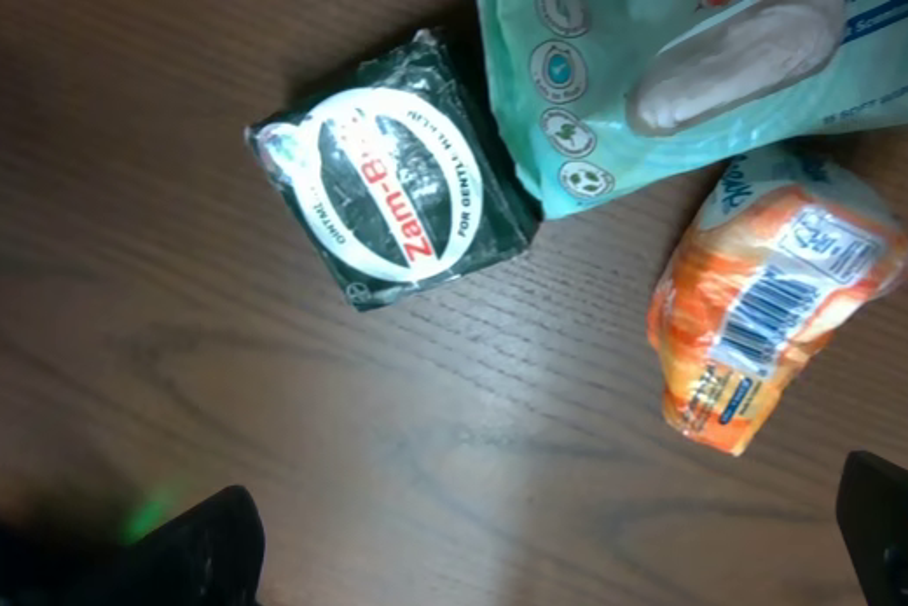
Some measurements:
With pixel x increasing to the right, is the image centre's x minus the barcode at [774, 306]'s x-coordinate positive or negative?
negative

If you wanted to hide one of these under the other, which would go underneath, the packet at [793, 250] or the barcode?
the barcode

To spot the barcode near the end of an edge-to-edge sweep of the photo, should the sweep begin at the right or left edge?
left

